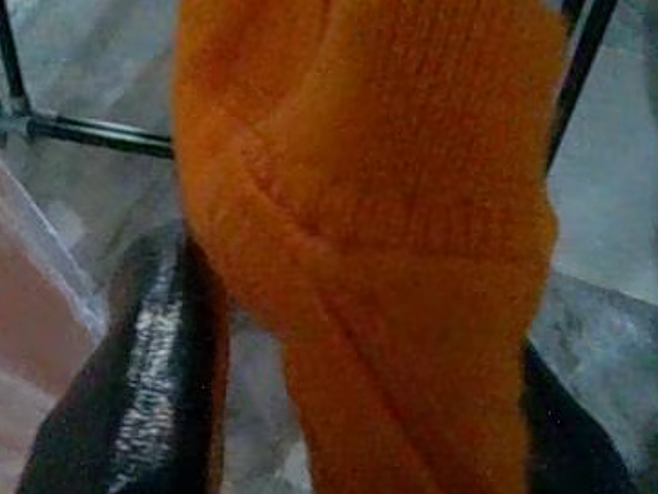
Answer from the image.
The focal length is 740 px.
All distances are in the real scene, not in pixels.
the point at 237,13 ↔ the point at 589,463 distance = 6 cm.
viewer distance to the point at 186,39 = 9 cm.
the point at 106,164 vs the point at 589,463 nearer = The point at 589,463.
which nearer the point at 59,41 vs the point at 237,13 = The point at 237,13.
